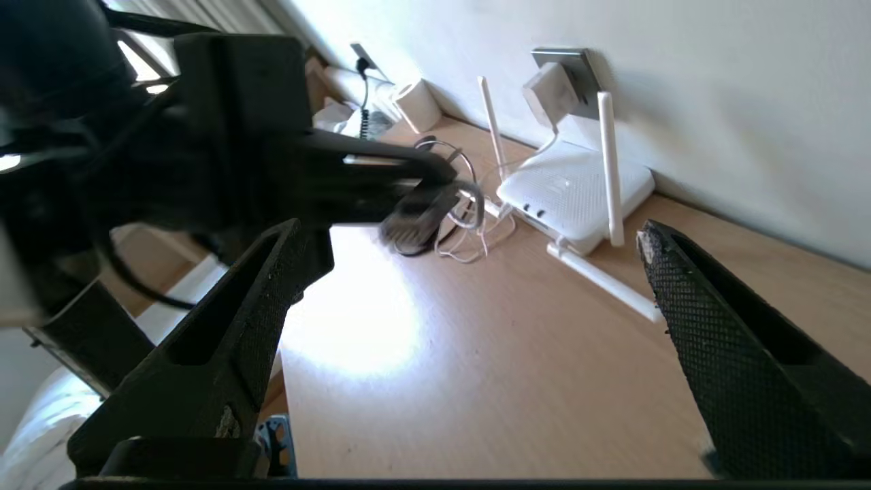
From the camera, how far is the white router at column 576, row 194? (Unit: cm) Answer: About 51.8 centimetres.
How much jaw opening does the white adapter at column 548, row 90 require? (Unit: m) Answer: About 0.050 metres.
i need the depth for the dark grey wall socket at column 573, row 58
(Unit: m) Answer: About 0.456 metres.
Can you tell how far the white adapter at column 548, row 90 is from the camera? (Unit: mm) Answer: About 485 millimetres.
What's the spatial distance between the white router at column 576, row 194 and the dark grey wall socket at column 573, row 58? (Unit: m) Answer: About 0.150 metres.
